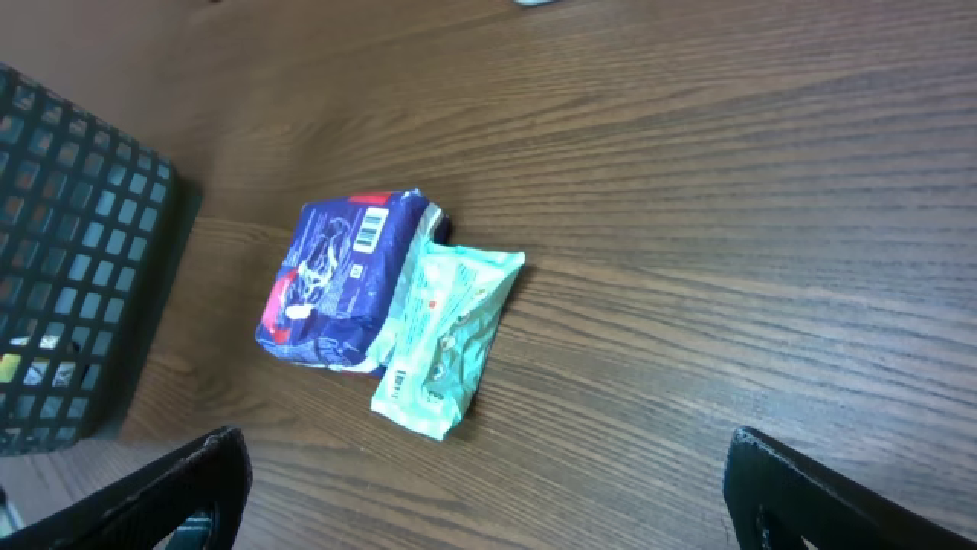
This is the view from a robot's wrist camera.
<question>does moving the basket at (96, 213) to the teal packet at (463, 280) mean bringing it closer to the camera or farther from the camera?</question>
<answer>closer</answer>
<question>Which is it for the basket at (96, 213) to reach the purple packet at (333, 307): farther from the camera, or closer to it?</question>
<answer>closer</answer>
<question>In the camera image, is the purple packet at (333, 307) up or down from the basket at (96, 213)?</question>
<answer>down</answer>
